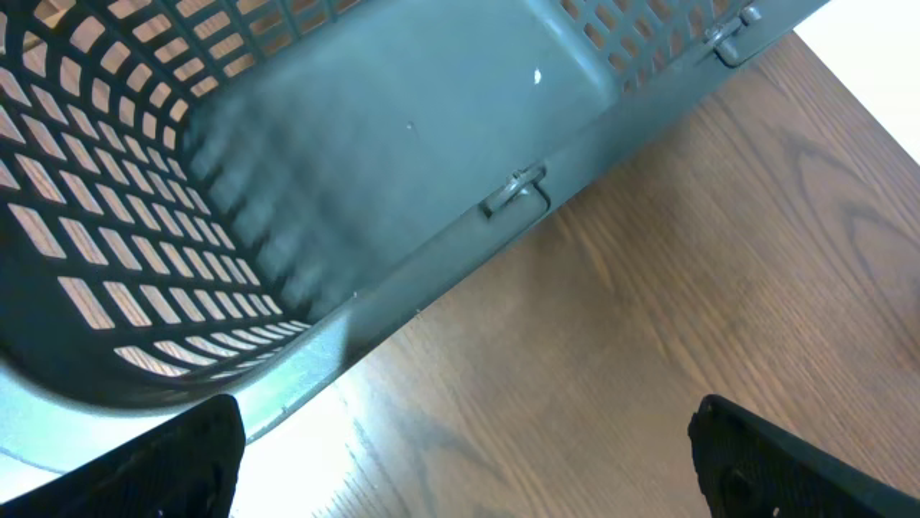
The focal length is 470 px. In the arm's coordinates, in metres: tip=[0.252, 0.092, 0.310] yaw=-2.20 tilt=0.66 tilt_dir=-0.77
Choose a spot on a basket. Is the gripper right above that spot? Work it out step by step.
Basket: pixel (279, 157)
Spot straight below the gripper: (423, 368)
Offset right in the picture ≈ -0.139 m
Offset up in the picture ≈ 0.189 m
Picture right, in the arm's axes = (cos(yaw), sin(yaw)) = (cos(-2.20), sin(-2.20)) = (-0.589, -0.808)
Picture up, in the arm's axes = (-sin(yaw), cos(yaw)) = (0.808, -0.589)
Move = offset right · picture right + offset up · picture up = -0.139 · (-0.589, -0.808) + 0.189 · (0.808, -0.589) = (0.235, 0.001) m
Goal = tip + move = (0.252, 0.092) + (0.235, 0.001) = (0.487, 0.093) m
Distance to move = √(0.235² + 0.001²) = 0.235 m
Lined up (within 0.02 m)? 0.235 ≥ 0.02, so no
